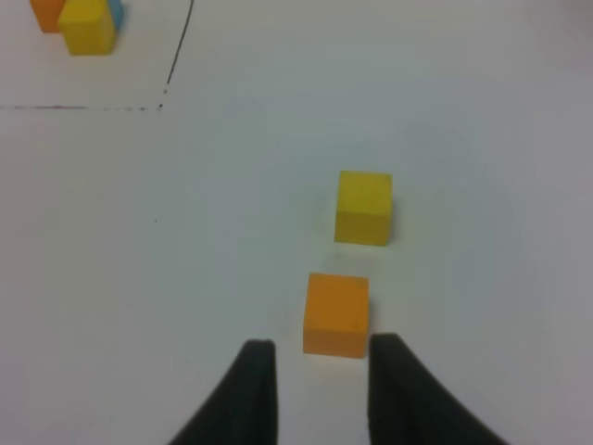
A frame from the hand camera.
Does the orange block located at (335, 314) surpass 1 in in width? Yes or no? Yes.
Measure the straight-line distance from the orange block located at (335, 314) to the yellow block located at (363, 207). No need to be exact. Roughly 4 in.
Find the depth of the orange block located at (335, 314). No need to be exact. Roughly 14 in.
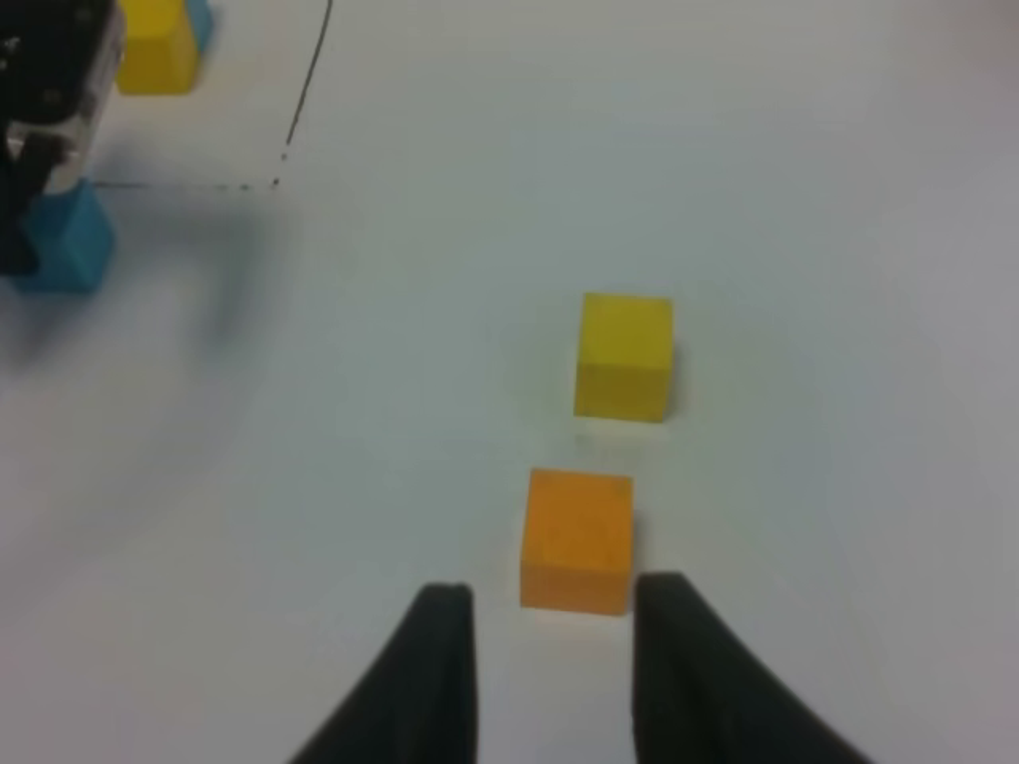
Does the orange cube located at (575, 538) surpass 0.9 in in width? Yes or no? Yes.
Measure the straight-line distance from the orange cube located at (575, 538) to the yellow cube located at (623, 355). No need to be exact. Roughly 4 in.
Find the depth of the yellow cube located at (623, 355). No need to be exact. Roughly 16 in.
